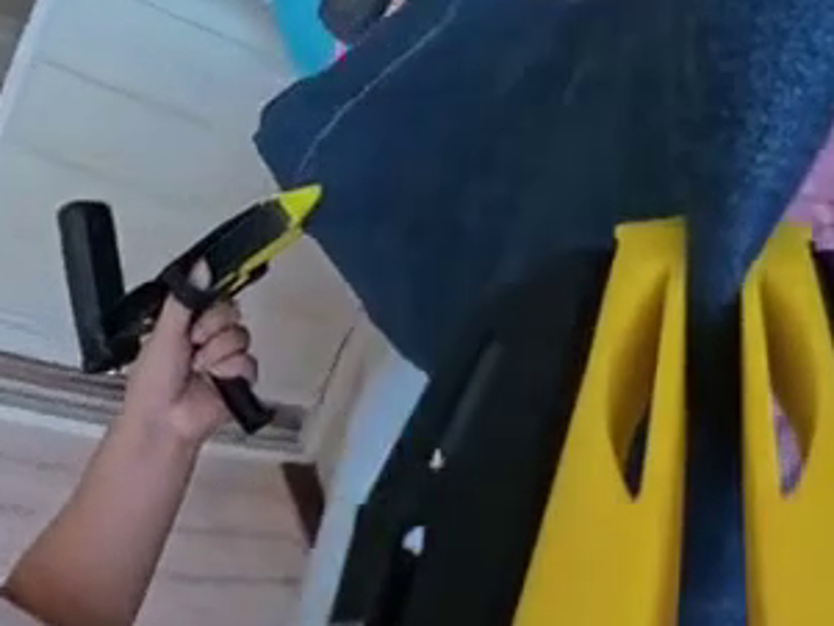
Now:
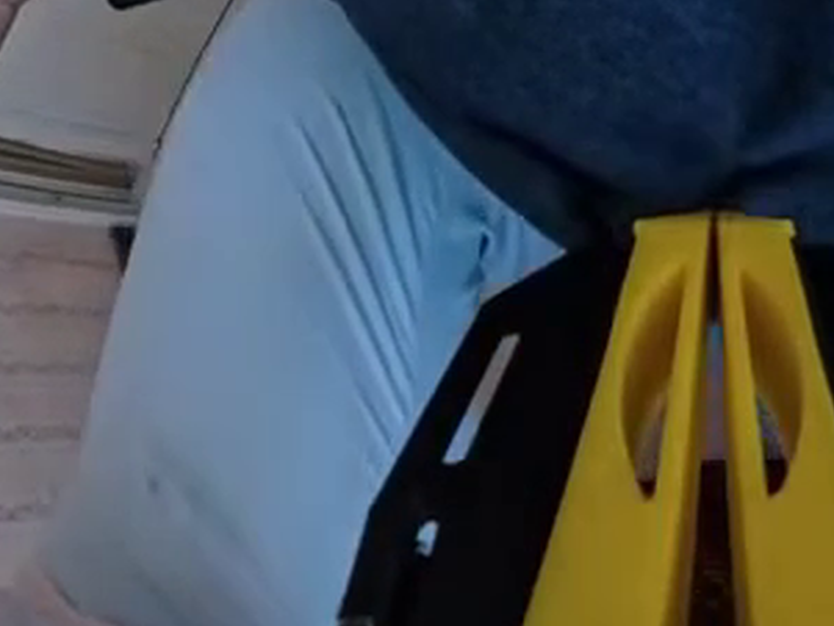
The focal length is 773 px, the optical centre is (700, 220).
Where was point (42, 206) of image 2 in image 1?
[227, 442]
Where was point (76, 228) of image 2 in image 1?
[256, 461]
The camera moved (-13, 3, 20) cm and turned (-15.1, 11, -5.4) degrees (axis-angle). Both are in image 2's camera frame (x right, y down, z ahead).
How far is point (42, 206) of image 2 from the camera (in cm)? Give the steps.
In image 1: (227, 442)
Lens distortion: too large to triangulate
Depth ≈ 121.7 cm
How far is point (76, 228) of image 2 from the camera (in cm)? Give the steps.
In image 1: (256, 461)
Lens distortion: too large to triangulate
Depth ≈ 129.5 cm
